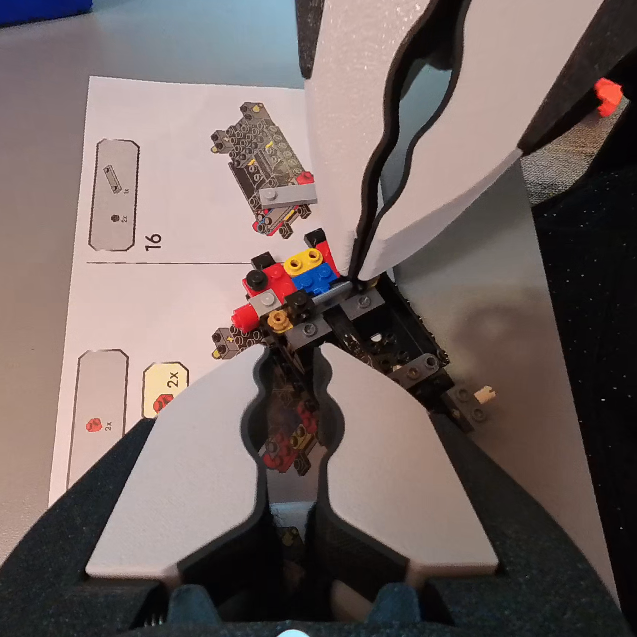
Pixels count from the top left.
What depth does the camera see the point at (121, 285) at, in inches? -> Depth: 6.1 in.
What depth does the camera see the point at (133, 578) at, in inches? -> Depth: 2.2 in.
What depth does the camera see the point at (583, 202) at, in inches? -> Depth: 10.9 in.
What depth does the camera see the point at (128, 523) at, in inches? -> Depth: 2.5 in.
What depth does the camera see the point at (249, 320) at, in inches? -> Depth: 5.7 in.
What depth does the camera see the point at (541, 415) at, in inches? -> Depth: 6.3 in.
